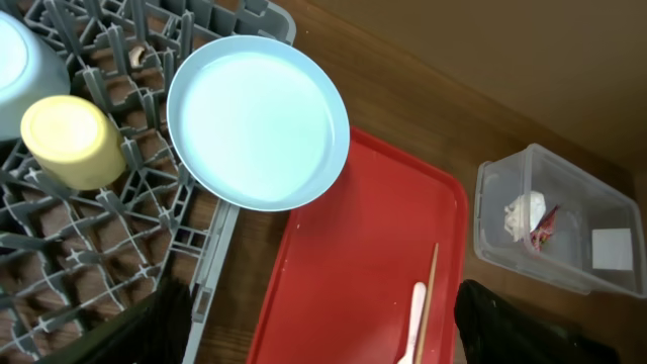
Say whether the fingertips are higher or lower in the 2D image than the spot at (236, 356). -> higher
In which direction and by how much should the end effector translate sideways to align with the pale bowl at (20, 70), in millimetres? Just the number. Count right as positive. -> -253
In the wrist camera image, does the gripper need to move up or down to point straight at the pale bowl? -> up
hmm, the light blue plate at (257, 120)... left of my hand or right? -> left
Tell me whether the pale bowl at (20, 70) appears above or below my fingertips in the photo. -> above
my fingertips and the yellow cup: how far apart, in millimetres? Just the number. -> 268
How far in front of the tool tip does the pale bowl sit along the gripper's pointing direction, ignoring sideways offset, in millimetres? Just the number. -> 213
